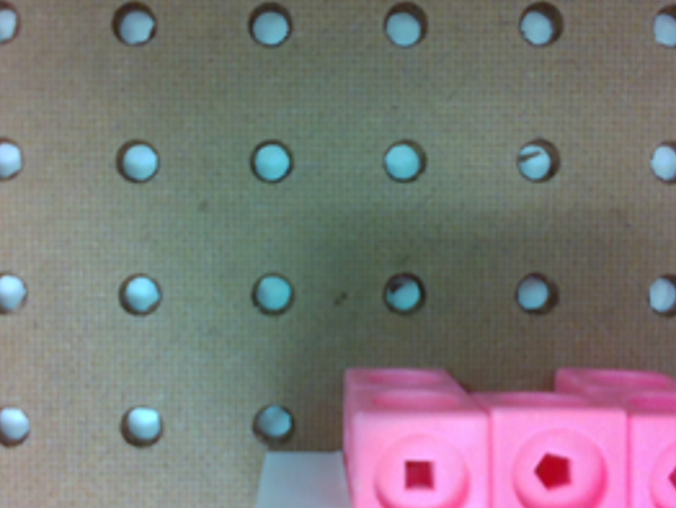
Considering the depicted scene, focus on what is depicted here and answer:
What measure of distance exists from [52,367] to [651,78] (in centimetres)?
12.5

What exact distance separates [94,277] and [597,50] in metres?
0.104

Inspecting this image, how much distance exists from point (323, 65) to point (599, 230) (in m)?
0.061

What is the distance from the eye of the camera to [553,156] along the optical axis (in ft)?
0.502

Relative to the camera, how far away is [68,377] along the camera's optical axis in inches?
5.91

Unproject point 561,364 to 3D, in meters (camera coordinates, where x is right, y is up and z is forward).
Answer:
(0.043, -0.021, 0.152)

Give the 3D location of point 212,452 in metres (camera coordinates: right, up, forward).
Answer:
(-0.024, -0.038, 0.151)

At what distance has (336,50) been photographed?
5.89 inches

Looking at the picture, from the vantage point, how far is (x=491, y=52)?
0.150 meters

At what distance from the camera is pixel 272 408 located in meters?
0.153

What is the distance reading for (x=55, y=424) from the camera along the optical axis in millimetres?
150

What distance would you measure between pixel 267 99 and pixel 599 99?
63 millimetres

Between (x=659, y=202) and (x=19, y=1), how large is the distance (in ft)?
0.412

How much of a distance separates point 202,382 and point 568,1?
0.100 m

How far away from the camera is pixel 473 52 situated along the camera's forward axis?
150mm

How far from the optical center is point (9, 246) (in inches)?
5.87

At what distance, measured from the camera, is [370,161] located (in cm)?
15.0

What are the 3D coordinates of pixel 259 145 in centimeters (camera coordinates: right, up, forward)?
(-1.5, 2.1, 15.0)
